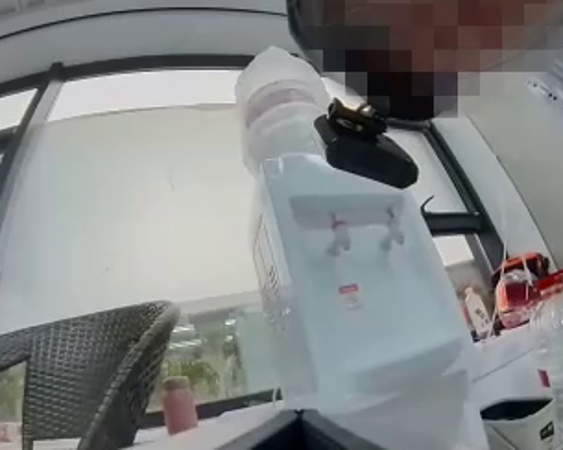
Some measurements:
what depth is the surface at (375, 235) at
Approx. 0.498 meters
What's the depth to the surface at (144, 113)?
Approx. 1.472 meters
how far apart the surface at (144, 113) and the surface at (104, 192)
Approx. 0.576 meters
